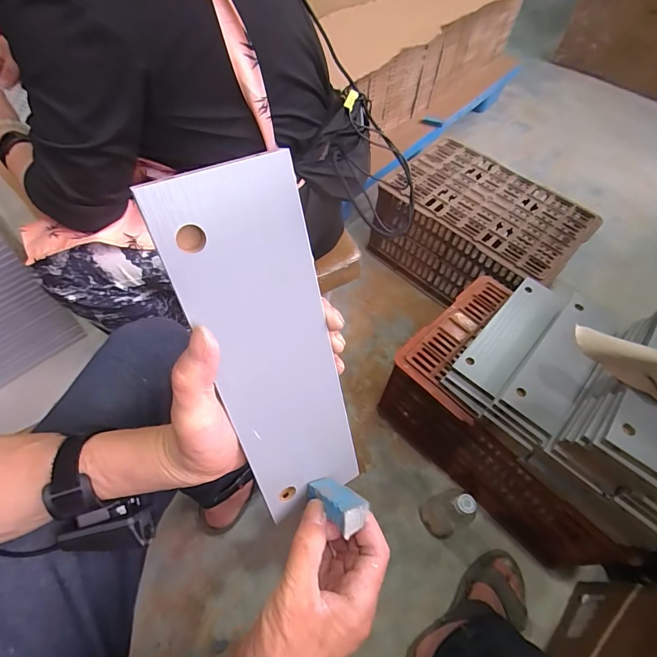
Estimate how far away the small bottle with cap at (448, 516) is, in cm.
70.7
